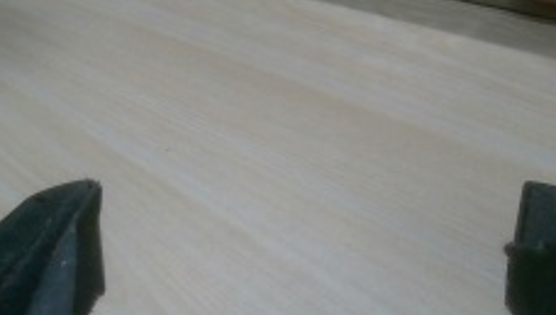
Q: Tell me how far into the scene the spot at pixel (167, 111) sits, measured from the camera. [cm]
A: about 26.0 cm
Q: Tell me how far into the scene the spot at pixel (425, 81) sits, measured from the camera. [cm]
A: about 24.1 cm
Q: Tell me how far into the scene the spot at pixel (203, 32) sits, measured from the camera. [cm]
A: about 30.6 cm
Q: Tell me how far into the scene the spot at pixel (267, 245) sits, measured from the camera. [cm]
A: about 19.2 cm
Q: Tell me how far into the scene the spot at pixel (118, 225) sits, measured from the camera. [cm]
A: about 21.0 cm
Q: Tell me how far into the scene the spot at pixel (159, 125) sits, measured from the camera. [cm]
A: about 25.2 cm
